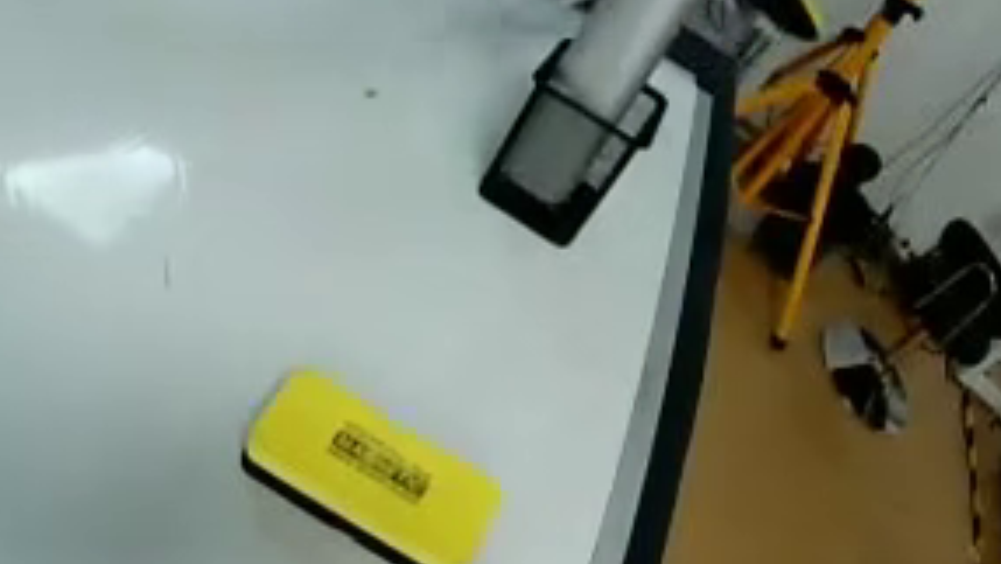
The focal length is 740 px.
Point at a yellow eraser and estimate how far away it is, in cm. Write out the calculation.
Location: (323, 446)
Edge pixels: (262, 411), (481, 543)
Apparent size = √((481 − 262)² + (543 − 411)²) = 256 px
Actual size ≈ 11.0 cm
Distance from the camera = focal length × actual size ÷ apparent size = 740 × 11.0 ÷ 256 = 31.8 cm
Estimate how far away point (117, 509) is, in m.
0.291
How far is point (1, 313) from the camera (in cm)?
32.2
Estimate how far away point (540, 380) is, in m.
0.403
